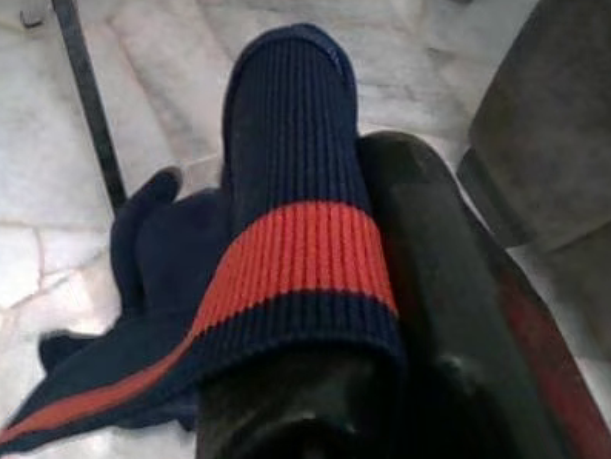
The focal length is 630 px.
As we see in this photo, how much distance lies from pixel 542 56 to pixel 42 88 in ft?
2.005

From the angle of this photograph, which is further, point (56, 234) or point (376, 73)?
point (376, 73)

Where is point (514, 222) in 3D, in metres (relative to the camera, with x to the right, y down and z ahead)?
(0.260, -0.010, 0.810)

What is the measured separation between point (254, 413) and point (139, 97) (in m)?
0.806

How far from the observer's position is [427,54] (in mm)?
960

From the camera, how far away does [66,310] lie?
70.3 cm

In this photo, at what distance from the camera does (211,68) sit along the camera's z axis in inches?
33.97

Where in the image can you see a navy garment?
(280, 231)

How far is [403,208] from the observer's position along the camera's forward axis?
0.224 feet

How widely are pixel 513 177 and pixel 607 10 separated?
24.0 centimetres

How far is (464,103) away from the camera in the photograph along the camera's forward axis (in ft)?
3.090

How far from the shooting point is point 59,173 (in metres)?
0.759

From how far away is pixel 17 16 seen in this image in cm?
82.1

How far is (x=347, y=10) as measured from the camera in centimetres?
95.6

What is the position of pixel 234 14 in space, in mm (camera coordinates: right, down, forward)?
(-105, -321, 905)

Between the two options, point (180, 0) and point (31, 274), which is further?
point (180, 0)

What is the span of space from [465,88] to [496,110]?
22.6 centimetres

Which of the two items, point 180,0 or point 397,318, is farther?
point 180,0
